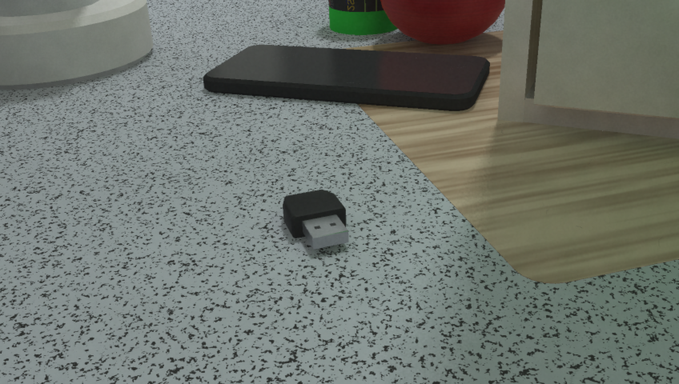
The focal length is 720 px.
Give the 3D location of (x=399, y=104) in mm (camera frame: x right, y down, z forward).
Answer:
(29, -42, 346)

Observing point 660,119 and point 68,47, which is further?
point 68,47

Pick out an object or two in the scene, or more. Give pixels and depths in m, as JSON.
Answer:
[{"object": "plug", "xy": [316, 218], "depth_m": 0.238}]

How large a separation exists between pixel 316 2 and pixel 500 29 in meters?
0.163

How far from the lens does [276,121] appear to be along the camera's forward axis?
338 millimetres

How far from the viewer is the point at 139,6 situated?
42.7cm

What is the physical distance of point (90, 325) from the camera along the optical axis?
7.91 inches

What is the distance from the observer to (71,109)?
36.4cm

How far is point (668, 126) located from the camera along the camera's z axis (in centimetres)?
30.2

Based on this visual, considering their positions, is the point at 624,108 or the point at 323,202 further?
the point at 624,108

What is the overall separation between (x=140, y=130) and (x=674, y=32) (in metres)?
0.229

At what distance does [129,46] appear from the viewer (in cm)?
41.9

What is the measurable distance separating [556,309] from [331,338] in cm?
6.3

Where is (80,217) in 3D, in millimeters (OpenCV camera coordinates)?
(-93, 9, 259)

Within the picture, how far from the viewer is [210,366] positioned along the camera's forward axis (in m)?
0.183

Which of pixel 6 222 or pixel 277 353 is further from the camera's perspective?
pixel 6 222

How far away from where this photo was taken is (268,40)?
1.546 feet

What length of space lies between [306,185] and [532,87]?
0.409 feet
